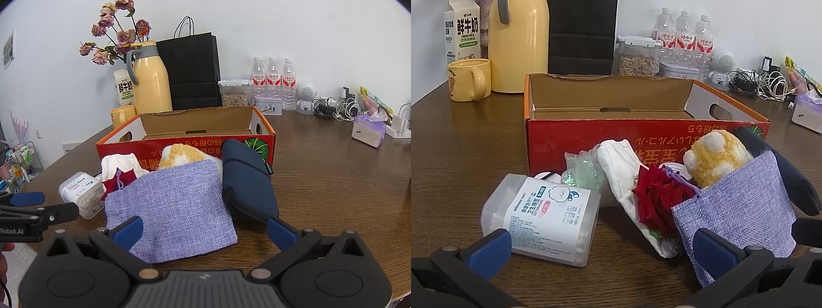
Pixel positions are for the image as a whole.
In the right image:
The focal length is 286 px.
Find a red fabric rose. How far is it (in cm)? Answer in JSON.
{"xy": [660, 198], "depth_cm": 20.8}
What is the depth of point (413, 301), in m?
0.05
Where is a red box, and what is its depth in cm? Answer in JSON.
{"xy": [642, 138], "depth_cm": 31.0}
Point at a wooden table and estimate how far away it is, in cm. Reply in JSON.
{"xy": [413, 173], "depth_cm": 30.1}
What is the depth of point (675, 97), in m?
0.55
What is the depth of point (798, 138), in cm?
52.7
